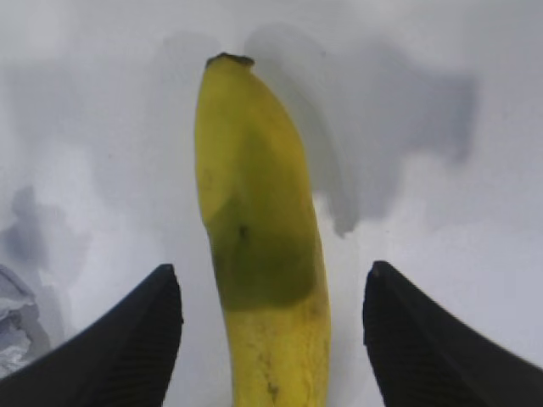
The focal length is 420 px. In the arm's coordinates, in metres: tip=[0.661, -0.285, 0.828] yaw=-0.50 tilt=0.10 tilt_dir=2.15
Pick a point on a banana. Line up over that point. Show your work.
Banana: at (255, 201)
Going straight down, the gripper lands at: (269, 274)
Offset right in the image ≈ -0.004 m
Offset up in the image ≈ 0.023 m
Image right, in the arm's axes = (cos(yaw), sin(yaw)) = (cos(-0.50), sin(-0.50)) = (0.878, -0.479)
Image up, in the arm's axes = (-sin(yaw), cos(yaw)) = (0.479, 0.878)
Move = offset right × image right + offset up × image up = -0.004 × (0.878, -0.479) + 0.023 × (0.479, 0.878) = (0.008, 0.022) m
Goal = tip + move = (0.661, -0.285) + (0.008, 0.022) = (0.669, -0.263) m
Length of the move = √(0.008² + 0.022²) = 0.023 m
Lined up to begin with (within 0.02 m)? 0.023 ≥ 0.02, so no
